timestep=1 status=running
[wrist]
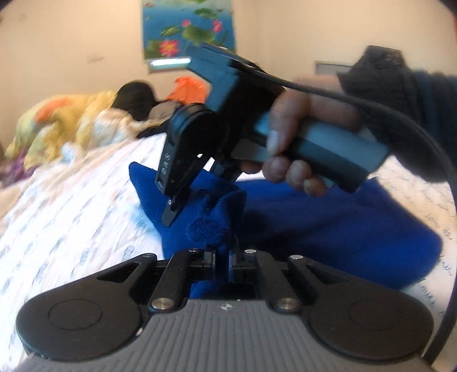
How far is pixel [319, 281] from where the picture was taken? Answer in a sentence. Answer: The depth is 7.0 cm.
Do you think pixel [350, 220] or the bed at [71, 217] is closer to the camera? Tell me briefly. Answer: Looks like pixel [350, 220].
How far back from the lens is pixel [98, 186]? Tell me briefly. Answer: Around 40.6 cm.
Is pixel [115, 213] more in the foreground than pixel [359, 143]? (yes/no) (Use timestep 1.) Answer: No
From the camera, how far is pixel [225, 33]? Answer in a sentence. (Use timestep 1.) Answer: Pixel [225, 33] sits about 218.3 cm away.
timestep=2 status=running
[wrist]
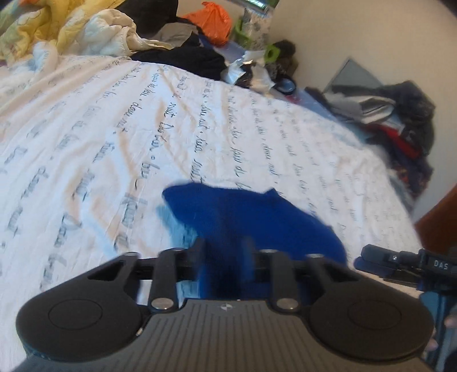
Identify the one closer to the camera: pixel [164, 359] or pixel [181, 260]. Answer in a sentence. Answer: Pixel [164, 359] is nearer.
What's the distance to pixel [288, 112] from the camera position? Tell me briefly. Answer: Approximately 60.0 cm.
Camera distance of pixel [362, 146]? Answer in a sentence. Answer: It's roughly 73.2 cm from the lens.
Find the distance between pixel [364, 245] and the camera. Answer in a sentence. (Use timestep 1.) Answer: Pixel [364, 245] sits about 19.9 cm away.
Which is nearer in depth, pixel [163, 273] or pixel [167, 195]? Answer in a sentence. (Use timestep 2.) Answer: Pixel [163, 273] is the nearer one.
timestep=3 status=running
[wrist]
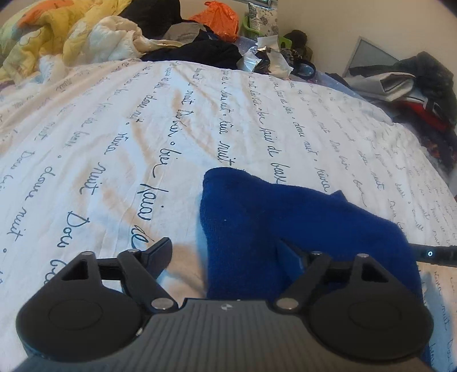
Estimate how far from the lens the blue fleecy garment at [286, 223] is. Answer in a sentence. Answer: That's 16.1 cm.
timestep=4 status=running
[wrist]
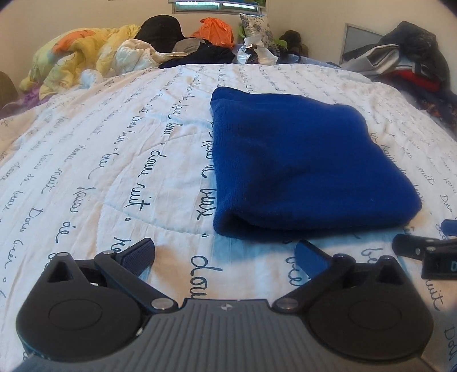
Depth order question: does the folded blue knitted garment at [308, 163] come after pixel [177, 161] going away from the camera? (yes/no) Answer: No
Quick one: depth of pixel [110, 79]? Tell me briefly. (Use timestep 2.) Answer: Close to 36.5 cm.
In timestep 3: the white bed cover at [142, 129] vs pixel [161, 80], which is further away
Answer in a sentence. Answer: Pixel [161, 80] is further away.
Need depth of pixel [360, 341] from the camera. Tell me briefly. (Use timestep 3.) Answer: 3.8 cm or so.
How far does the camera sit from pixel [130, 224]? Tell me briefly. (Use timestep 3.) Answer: Depth: 16.1 cm.
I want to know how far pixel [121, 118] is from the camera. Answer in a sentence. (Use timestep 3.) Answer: Pixel [121, 118] sits about 26.0 cm away.
